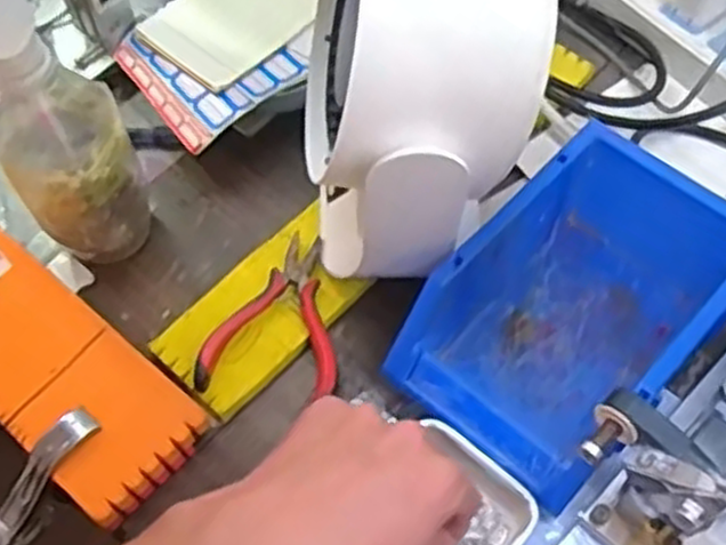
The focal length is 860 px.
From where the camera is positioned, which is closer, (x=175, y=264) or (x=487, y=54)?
(x=487, y=54)

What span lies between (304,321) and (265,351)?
3.0 cm

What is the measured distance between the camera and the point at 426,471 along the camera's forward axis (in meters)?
0.346

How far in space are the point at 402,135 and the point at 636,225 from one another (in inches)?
7.57

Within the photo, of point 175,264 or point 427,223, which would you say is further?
point 175,264

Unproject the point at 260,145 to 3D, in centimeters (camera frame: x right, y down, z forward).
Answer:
(-7.4, -9.0, 62.0)

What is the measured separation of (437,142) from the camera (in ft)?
1.327

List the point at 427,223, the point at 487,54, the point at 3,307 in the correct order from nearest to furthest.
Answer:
the point at 487,54 → the point at 427,223 → the point at 3,307

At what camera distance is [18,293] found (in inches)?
21.08

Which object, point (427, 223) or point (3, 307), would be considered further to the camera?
point (3, 307)

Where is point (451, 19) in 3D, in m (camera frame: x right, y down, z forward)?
(0.038, -0.109, 0.382)

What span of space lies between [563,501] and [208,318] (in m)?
0.229

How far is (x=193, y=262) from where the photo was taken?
563mm

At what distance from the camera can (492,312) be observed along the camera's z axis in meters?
0.520

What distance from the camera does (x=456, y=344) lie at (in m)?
0.509

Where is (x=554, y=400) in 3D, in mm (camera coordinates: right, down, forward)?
(107, 72, 481)

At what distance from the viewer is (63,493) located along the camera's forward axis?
1.558ft

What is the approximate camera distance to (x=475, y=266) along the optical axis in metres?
0.464

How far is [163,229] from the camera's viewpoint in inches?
22.94

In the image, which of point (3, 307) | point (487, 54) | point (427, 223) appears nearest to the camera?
point (487, 54)

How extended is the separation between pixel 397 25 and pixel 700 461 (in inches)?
8.64

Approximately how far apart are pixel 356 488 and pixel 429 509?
0.101ft

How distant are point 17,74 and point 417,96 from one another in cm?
20.5
